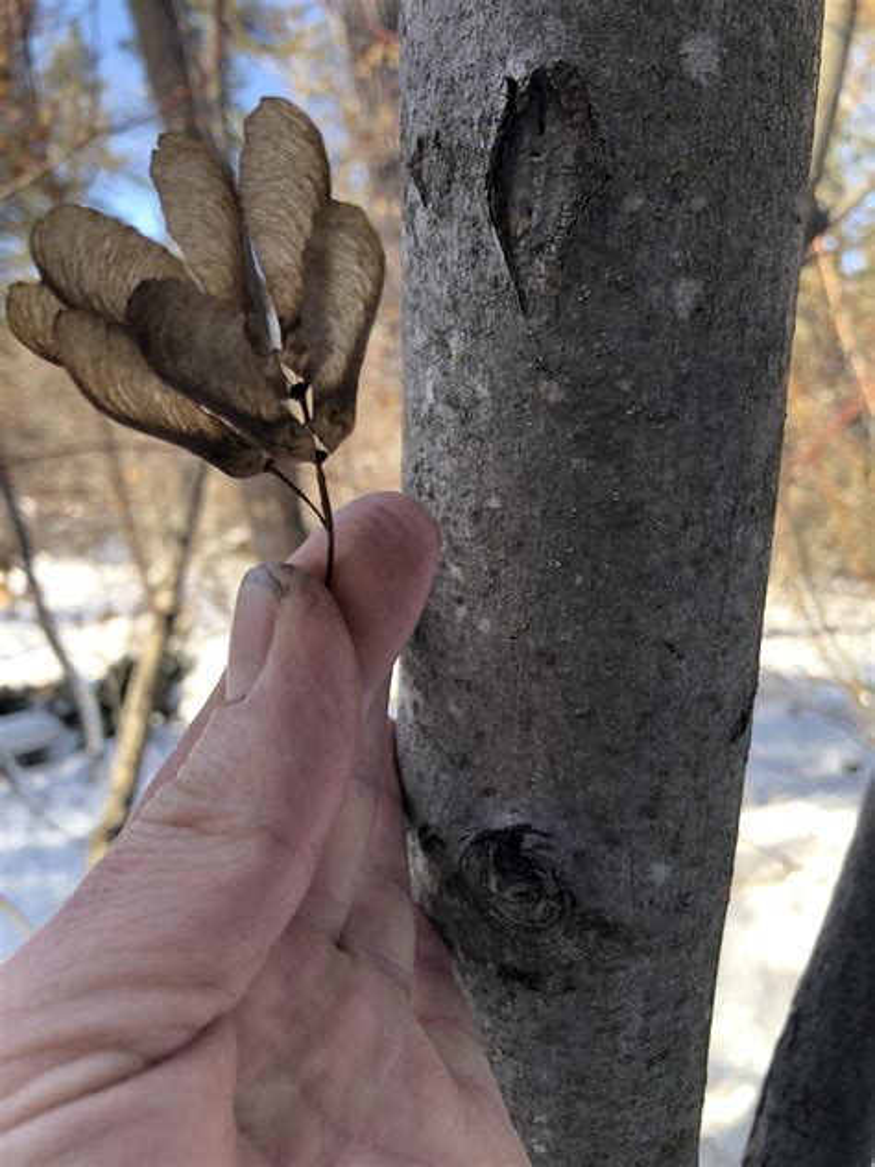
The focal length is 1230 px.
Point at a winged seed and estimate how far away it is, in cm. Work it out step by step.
Location: (283, 196)
Edge pixels: (279, 98), (285, 329)
Apparent size = √((285 − 279)² + (329 − 98)²) = 231 px
Actual size ≈ 3.1 cm
Distance from the camera = focal length × actual size ÷ apparent size = 1230 × 3.1 ÷ 231 = 16.5 cm
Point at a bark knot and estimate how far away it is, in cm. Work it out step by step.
Location: (515, 883)
Edge pixels: (475, 837), (560, 931)
Apparent size = √((560 − 475)² + (931 − 837)²) = 127 px
Actual size ≈ 1.8 cm
Distance from the camera = focal length × actual size ÷ apparent size = 1230 × 1.8 ÷ 127 = 17.4 cm
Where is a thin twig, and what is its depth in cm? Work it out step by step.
Location: (322, 490)
Edge pixels: (307, 386), (329, 588)
Apparent size = √((329 − 307)² + (588 − 386)²) = 203 px
Actual size ≈ 2.6 cm
Distance from the camera = focal length × actual size ÷ apparent size = 1230 × 2.6 ÷ 203 = 15.8 cm
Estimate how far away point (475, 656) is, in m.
0.170
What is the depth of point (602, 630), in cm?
16.0
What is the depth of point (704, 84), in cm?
14.1
